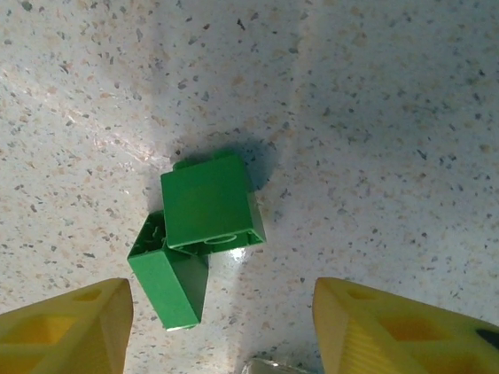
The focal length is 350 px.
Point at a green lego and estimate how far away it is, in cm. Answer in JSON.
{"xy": [173, 277], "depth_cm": 13.1}
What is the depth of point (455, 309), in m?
0.16
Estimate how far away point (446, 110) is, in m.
0.13
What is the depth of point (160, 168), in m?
0.15
